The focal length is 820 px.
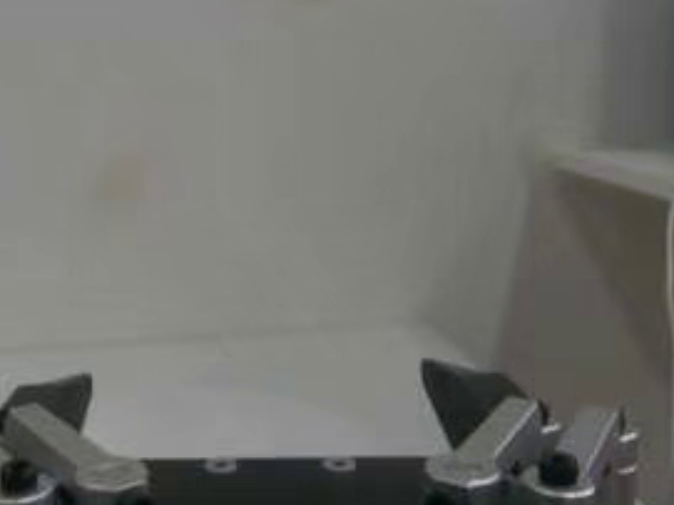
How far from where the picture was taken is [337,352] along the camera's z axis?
2.392ft

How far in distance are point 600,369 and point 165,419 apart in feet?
1.678

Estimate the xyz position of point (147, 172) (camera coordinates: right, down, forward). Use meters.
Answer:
(-0.164, -0.069, 0.694)

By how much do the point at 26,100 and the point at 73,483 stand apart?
567 mm

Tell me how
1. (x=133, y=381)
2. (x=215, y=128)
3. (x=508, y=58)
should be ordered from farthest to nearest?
(x=508, y=58)
(x=215, y=128)
(x=133, y=381)

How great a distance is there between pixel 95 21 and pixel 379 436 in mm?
395

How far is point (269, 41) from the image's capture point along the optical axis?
0.700m

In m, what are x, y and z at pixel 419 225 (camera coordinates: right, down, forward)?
(0.074, -0.027, 0.790)

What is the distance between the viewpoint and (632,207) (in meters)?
0.860

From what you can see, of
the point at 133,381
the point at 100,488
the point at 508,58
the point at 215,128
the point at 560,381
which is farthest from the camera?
the point at 560,381

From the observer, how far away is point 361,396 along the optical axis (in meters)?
0.646

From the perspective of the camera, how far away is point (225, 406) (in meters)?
0.571

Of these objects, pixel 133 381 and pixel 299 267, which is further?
pixel 299 267

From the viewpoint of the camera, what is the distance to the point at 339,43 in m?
0.721

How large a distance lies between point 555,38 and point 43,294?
525mm

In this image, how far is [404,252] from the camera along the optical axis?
791 mm

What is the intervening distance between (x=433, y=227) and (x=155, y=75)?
0.299 meters

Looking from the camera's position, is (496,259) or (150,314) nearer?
(150,314)

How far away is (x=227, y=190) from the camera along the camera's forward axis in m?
0.720

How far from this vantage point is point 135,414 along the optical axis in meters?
0.561

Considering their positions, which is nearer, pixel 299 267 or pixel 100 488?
pixel 100 488

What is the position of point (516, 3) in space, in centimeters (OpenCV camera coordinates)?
(16.2, -22.9, 76.7)

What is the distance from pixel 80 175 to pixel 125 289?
0.358 feet
